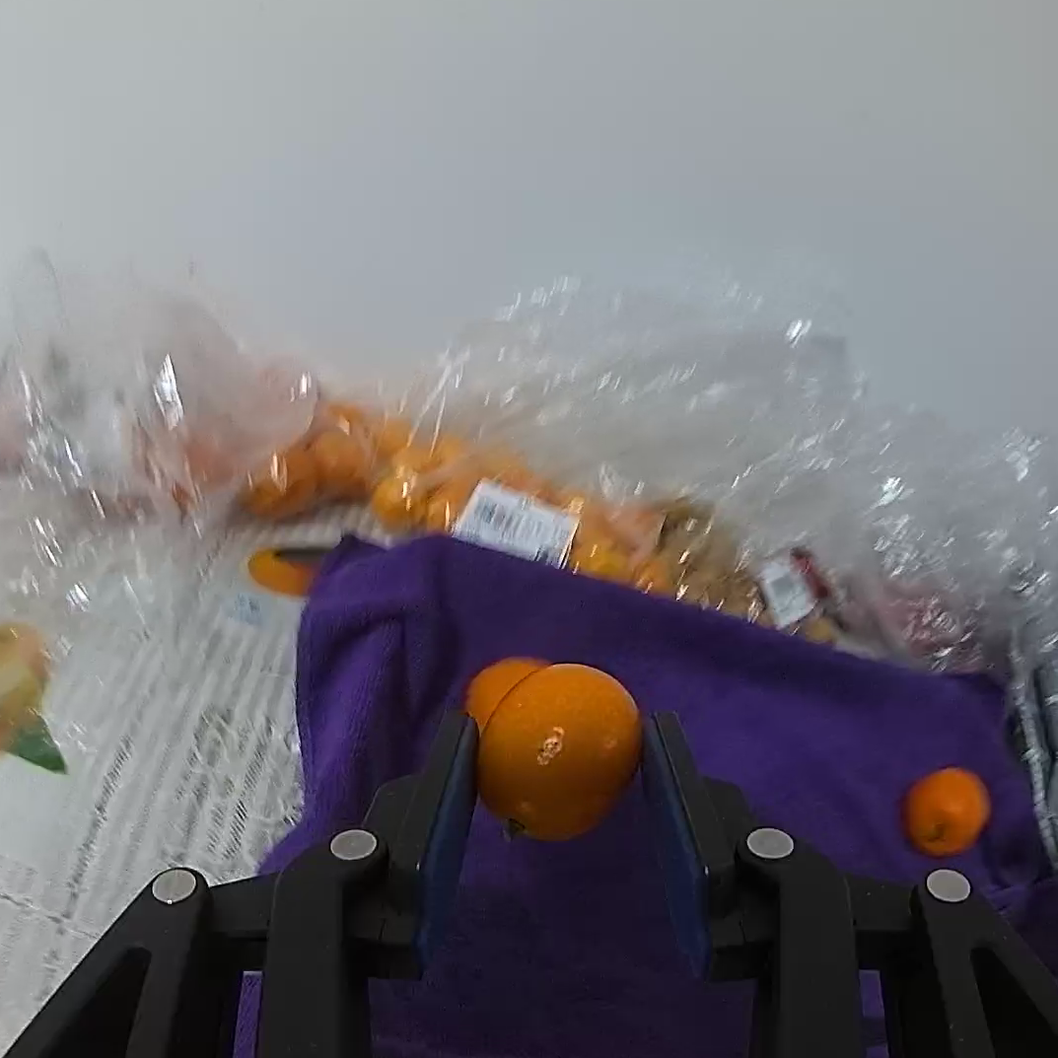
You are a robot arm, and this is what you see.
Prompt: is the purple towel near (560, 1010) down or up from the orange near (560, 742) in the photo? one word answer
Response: down

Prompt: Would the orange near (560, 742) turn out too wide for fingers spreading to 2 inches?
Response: No

